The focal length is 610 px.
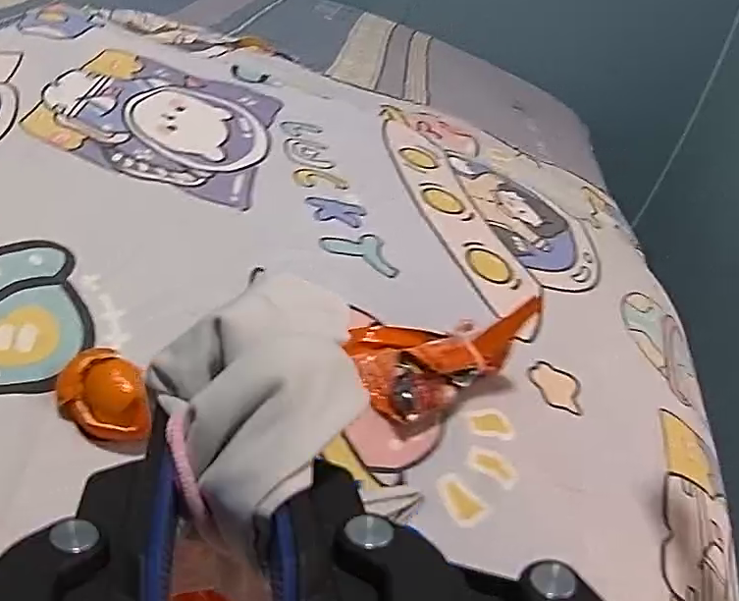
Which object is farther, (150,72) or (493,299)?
(150,72)

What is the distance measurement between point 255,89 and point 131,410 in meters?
0.521

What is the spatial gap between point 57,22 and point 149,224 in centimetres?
46.4

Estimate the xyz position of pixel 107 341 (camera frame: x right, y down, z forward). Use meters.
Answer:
(-0.165, 0.027, 0.357)

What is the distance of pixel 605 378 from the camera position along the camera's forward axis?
19.61 inches

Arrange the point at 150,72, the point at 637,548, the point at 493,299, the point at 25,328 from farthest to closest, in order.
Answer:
the point at 150,72, the point at 493,299, the point at 637,548, the point at 25,328

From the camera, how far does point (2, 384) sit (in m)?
0.298

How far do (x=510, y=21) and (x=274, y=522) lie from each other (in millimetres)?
1648

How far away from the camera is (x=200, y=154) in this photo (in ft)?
1.834

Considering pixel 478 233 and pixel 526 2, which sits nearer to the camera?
pixel 478 233

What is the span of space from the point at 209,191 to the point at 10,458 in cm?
31.2

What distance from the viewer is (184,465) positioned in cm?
10.1

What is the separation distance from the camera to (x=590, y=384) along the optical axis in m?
0.488

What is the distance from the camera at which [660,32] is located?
1407mm

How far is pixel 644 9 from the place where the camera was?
1.384 metres

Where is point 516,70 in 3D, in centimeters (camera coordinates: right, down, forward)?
(43.3, -61.6, 155.6)

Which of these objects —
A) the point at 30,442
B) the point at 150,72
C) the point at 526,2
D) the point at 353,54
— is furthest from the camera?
the point at 526,2

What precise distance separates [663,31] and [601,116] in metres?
0.314

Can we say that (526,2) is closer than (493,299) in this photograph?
No

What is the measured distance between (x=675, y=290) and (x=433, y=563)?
1.488 meters

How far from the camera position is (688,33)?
4.549 feet

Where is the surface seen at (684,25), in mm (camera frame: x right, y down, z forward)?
(916, -709, 1375)

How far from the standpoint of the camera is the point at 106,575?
0.226 feet
